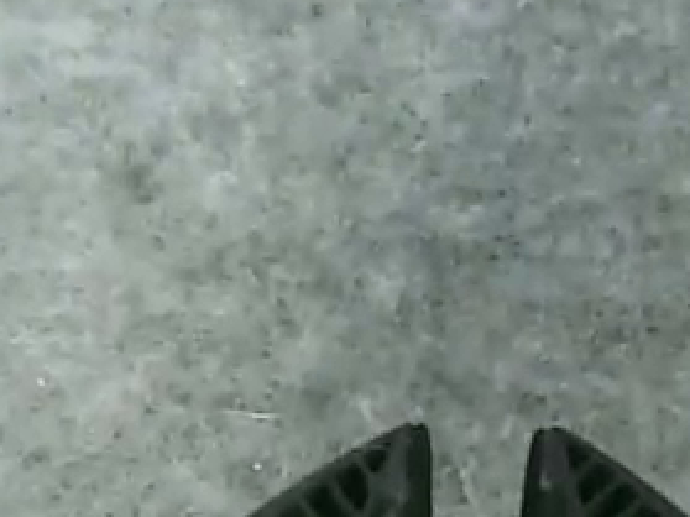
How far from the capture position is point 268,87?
5.94 inches

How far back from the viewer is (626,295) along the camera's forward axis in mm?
144

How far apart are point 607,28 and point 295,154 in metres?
0.04

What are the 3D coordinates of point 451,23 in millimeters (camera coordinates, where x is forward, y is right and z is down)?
(148, 14, -31)

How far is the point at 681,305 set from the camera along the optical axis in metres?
0.14

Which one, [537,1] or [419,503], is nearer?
[419,503]

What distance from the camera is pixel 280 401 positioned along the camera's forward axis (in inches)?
5.86

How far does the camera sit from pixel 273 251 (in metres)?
0.15

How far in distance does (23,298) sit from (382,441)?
55mm

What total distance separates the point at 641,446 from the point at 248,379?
5.3 cm

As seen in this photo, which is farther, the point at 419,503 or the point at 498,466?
the point at 498,466

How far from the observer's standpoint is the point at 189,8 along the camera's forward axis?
0.15m

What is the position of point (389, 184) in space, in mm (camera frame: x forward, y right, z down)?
(148, 6, -10)

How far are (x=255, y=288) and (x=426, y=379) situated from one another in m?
0.03

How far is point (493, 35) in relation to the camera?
0.484ft

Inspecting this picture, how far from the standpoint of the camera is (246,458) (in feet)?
0.49

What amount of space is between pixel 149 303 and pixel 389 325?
0.03 meters

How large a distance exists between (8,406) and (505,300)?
6.6 cm

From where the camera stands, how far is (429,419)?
0.480 ft

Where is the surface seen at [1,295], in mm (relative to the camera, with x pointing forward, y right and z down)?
(154, -44, 5)

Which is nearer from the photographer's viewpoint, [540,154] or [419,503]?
[419,503]
